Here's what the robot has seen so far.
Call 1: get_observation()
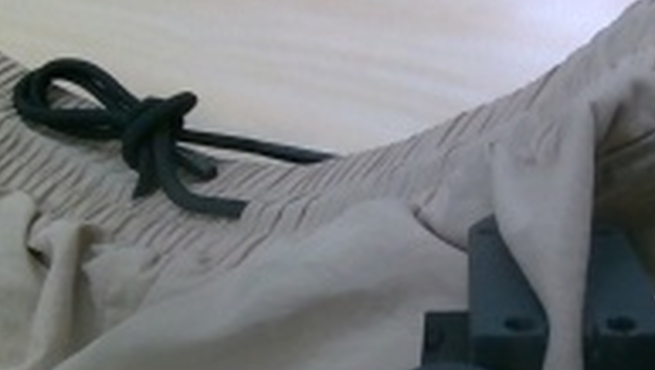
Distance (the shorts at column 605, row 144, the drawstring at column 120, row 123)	20.1 cm
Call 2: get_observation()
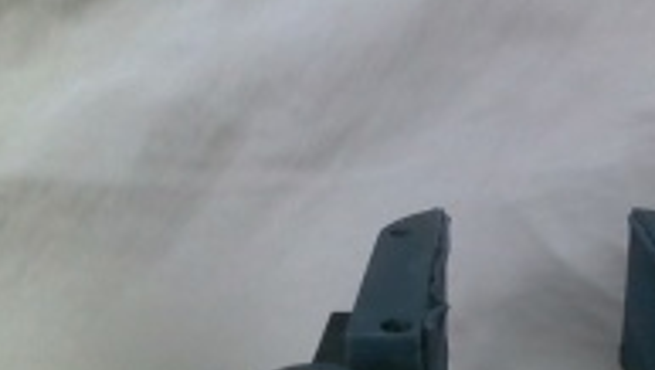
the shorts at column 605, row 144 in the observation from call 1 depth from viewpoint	9.6 cm
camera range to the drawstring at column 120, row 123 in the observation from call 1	26.7 cm
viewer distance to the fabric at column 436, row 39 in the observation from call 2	17.0 cm
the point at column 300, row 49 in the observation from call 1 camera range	38.4 cm
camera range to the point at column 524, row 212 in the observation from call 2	13.3 cm
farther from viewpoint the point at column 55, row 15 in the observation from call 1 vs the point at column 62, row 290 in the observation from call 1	the point at column 55, row 15 in the observation from call 1
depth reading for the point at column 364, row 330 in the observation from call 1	13.1 cm
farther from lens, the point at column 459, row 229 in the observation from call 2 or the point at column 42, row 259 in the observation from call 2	the point at column 42, row 259 in the observation from call 2
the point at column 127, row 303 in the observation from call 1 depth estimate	21.4 cm
